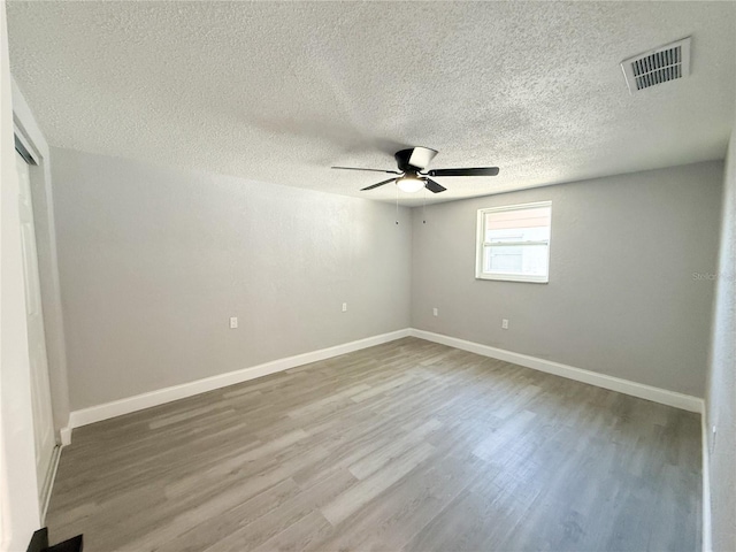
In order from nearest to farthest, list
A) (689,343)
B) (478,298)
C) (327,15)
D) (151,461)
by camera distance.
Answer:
(327,15)
(151,461)
(689,343)
(478,298)

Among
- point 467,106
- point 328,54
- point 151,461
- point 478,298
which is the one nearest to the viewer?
point 328,54

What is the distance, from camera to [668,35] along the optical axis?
3.91 ft

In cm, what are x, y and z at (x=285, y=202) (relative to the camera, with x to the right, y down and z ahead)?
(-102, -91, 362)

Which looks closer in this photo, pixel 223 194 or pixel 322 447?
pixel 322 447

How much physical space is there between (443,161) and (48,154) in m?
3.24

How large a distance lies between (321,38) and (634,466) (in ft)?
10.5

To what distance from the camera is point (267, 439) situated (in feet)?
7.54

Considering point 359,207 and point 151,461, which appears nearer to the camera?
point 151,461

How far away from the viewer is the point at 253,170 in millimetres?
2984

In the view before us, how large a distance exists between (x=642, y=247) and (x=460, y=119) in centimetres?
256

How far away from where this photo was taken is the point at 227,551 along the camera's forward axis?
4.72ft

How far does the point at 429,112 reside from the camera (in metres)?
1.80

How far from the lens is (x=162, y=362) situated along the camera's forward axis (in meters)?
2.85

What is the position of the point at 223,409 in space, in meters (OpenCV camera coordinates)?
(-1.35, 1.26, 2.74)

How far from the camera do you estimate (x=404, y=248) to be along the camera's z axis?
5.14 metres

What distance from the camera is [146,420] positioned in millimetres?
2555

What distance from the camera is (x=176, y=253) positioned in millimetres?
2904

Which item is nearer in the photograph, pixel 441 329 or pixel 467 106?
pixel 467 106

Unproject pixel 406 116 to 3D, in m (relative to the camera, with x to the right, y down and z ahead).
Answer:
(0.25, -1.02, 1.86)

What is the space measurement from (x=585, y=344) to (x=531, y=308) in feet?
2.24

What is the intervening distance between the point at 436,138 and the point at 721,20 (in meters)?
1.37

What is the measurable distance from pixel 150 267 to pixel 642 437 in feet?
14.8
